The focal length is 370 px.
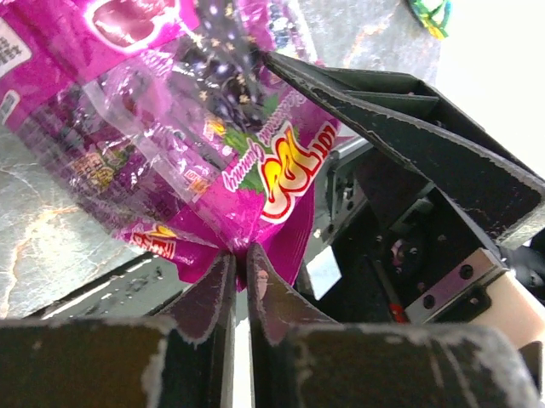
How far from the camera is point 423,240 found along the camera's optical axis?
6.74 inches

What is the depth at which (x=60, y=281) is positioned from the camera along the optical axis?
191 mm

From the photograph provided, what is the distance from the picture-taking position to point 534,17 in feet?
1.859

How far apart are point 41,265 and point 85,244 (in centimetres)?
2.5

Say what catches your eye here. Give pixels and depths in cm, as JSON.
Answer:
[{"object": "glossy purple grape-printed pouch", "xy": [159, 127], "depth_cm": 12.5}]

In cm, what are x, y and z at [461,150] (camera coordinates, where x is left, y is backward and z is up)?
(-6.6, -13.5, 1.9)

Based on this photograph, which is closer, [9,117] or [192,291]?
[192,291]

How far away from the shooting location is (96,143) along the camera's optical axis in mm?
119

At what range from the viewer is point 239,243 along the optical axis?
5.22 inches

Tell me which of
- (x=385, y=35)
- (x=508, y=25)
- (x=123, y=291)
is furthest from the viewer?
(x=508, y=25)

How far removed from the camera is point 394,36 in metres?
0.459

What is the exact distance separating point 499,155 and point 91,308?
218mm

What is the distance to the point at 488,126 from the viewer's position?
2.151 feet

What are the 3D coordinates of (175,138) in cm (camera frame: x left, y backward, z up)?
(3.4, -12.8, 2.3)

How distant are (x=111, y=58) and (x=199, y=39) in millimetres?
37

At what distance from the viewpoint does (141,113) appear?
12.2 centimetres

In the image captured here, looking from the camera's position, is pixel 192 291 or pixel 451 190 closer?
pixel 192 291

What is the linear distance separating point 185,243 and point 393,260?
0.100 metres
